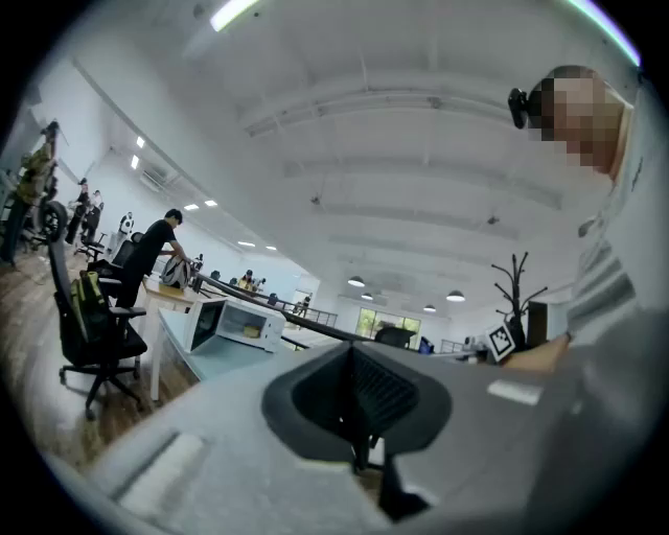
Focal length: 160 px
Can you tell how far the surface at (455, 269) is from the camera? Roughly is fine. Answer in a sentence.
Its depth is about 16 ft.
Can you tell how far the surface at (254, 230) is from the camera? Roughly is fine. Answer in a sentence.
Its depth is about 11 ft.
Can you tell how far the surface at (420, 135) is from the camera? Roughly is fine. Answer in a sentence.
Its depth is about 7 ft.
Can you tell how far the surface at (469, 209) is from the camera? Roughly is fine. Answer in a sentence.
Its depth is about 10 ft.
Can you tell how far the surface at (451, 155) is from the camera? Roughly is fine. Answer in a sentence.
Its depth is about 7 ft.
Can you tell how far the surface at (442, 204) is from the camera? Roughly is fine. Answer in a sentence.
Its depth is about 11 ft.
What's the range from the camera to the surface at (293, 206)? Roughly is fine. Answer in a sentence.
It's 14 ft away.
